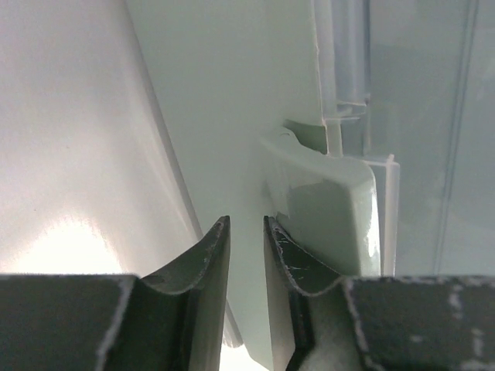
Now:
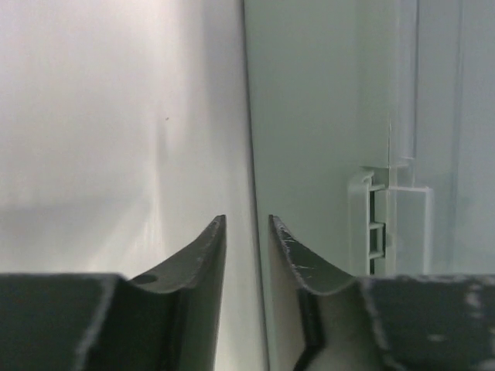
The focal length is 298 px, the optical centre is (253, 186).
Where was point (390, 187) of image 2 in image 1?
[331, 155]
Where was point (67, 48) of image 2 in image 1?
out of view
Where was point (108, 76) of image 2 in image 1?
out of view
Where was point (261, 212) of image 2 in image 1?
[184, 176]
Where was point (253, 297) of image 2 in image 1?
hidden
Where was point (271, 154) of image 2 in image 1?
[173, 98]
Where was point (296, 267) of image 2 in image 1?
on the gripper
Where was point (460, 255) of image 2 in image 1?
[454, 239]
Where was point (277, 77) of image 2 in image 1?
out of view
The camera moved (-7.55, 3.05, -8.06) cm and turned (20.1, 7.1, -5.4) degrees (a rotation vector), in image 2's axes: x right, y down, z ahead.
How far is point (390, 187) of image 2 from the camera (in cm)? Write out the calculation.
Match in image 1: (331, 155)
Lens distortion: small
With the camera's turn undone = (331, 155) rotated by (-20.1, -7.1, 5.4) degrees = (292, 267)
Shift in x = 292 − 390 = -98 px
Pixels from centre = 292 − 253 = 39 px
Depth = (focal length × move right − pixels from centre × move ahead) / shift = (298 × (-7.55) − 39 × (-8.06)) / (-98) = (-2249.9 − (-314.34)) / (-98) = -1935.56 / (-98) = 19.8 cm
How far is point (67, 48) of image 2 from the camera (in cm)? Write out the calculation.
Match in image 1: out of view, so can't triangulate
Estimated depth ≈ 11.1 cm
